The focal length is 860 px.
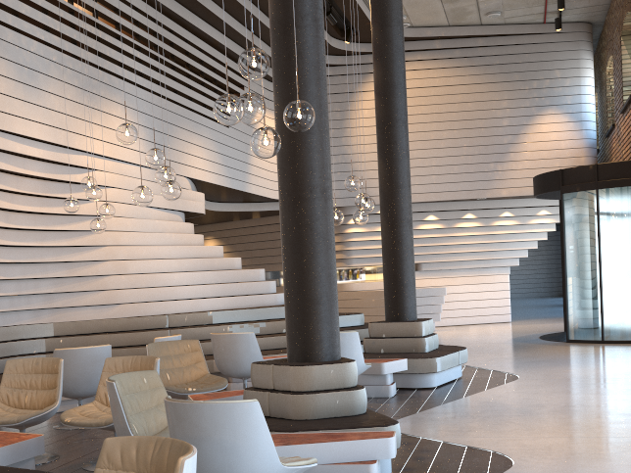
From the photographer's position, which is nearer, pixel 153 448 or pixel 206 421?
pixel 153 448

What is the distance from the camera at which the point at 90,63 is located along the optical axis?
10.4 meters

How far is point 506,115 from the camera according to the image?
59.9 feet

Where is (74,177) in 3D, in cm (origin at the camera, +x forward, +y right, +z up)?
(989, -277, 68)

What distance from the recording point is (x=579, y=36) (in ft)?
60.0

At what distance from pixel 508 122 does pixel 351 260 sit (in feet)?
14.0

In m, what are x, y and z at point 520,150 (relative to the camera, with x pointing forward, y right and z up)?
(18.21, 4.19, 1.74)

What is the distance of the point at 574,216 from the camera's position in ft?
45.9

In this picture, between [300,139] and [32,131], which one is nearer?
[300,139]

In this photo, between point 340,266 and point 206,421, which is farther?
point 340,266

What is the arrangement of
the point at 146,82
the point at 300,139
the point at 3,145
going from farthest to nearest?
the point at 146,82 > the point at 3,145 > the point at 300,139

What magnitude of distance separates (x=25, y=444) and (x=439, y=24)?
566 inches

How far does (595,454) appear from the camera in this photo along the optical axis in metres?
5.79

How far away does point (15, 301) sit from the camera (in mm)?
9708

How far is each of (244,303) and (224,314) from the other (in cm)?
56

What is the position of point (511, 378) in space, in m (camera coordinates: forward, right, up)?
(9.99, 2.26, -1.64)

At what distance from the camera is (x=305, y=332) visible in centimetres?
586

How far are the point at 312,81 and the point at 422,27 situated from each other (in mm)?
12477

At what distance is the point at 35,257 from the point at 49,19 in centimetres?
261

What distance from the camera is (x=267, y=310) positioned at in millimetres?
11533

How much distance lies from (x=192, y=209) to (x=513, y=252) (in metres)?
9.23

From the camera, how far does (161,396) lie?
17.5 feet

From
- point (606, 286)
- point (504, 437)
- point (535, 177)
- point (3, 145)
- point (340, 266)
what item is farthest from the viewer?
point (340, 266)
